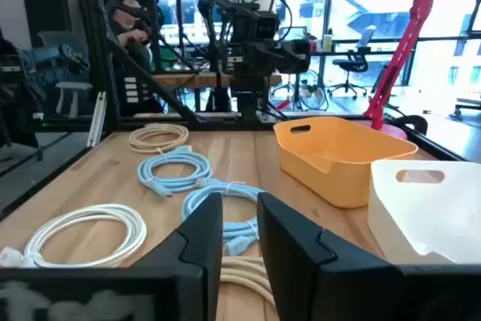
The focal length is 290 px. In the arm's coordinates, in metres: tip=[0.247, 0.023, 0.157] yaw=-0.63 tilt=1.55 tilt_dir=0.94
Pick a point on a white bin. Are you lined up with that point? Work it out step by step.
White bin: pixel (436, 221)
Where the gripper would land if it went straight down: below the picture
Offset right in the picture: about 0.254 m
Offset up in the picture: about 0.214 m
Picture right, in the arm's axes = (cos(yaw), sin(yaw)) = (cos(-0.63), sin(-0.63)) = (0.808, -0.589)
Picture up, in the arm's axes = (-sin(yaw), cos(yaw)) = (0.589, 0.808)
Move = offset right * picture right + offset up * picture up = 0.254 * (0.808, -0.589) + 0.214 * (0.589, 0.808) = (0.331, 0.023) m
Target = tip + move = (0.247, 0.023) + (0.331, 0.023) = (0.578, 0.046) m
Length of the move = sqrt(0.331^2 + 0.023^2) = 0.332 m
Lined up (within 0.02 m)? 0.332 >= 0.02, so no
